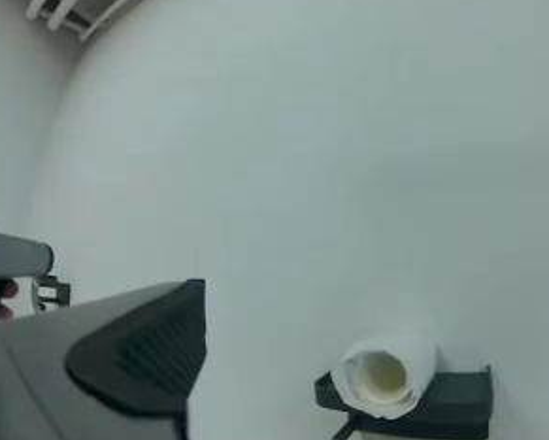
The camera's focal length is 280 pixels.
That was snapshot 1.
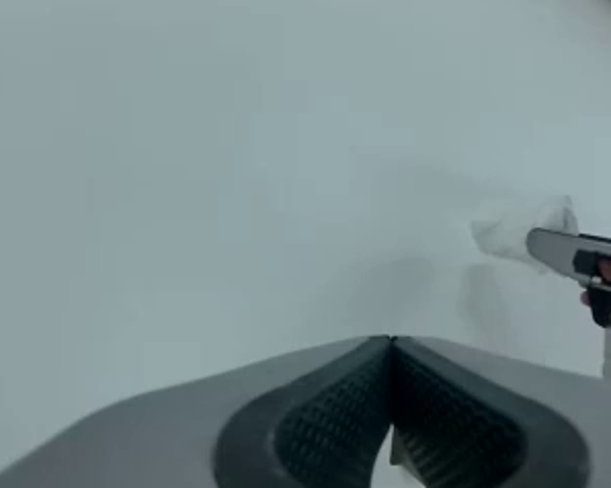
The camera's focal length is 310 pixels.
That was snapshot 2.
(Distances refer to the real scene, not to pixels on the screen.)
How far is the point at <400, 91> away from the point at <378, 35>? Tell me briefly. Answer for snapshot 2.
I'd say 100 millimeters.
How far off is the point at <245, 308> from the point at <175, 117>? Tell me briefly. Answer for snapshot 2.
About 222 millimeters, straight-line.
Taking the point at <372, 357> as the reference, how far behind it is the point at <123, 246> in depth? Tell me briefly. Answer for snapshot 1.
479 millimeters farther.
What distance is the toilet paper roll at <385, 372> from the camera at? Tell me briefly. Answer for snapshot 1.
The depth is 229 millimeters.
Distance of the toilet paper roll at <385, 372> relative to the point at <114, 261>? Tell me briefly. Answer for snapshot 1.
About 697 millimeters apart.
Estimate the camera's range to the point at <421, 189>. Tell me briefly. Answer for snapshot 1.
That's 310 millimeters.
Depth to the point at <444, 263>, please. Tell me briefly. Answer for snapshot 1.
Its depth is about 286 millimeters.
